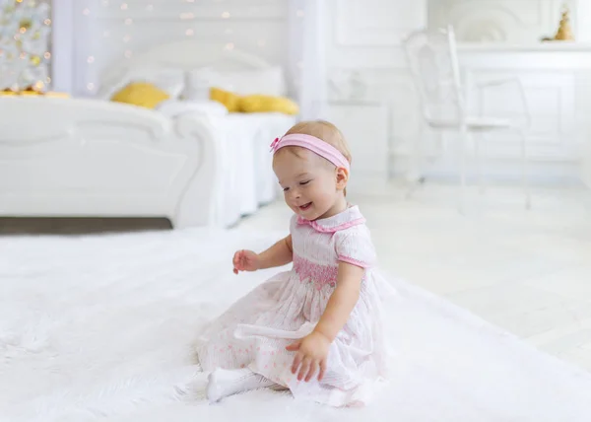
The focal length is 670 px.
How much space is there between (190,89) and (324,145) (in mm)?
3401

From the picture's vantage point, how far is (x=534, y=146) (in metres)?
4.97

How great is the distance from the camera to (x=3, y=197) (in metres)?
2.83

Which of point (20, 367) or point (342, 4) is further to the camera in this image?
point (342, 4)

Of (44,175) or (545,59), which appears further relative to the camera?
(545,59)

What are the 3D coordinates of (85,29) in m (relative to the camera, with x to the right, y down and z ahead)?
(-1.60, -1.38, 5.11)

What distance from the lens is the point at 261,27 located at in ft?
16.2

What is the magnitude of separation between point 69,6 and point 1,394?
443 centimetres

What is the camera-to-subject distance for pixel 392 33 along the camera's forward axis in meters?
4.81

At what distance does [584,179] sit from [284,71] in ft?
7.71

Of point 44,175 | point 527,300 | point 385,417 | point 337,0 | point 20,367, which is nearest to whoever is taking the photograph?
point 385,417

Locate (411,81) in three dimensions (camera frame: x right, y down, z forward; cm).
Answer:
(84, -94, 487)

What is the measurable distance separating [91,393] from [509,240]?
86.4 inches

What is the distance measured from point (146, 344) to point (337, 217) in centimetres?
51

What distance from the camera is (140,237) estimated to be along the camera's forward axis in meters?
2.71

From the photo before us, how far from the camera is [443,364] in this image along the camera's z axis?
1318 mm

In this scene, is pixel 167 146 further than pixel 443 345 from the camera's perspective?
Yes

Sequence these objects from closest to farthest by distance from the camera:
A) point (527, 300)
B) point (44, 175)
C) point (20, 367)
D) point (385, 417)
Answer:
point (385, 417) < point (20, 367) < point (527, 300) < point (44, 175)

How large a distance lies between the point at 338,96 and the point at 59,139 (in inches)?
99.3

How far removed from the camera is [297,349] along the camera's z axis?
1.06 m

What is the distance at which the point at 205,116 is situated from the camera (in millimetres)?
2867

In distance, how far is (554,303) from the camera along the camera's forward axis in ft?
6.25

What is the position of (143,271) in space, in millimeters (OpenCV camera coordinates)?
(-478, 190, 2104)
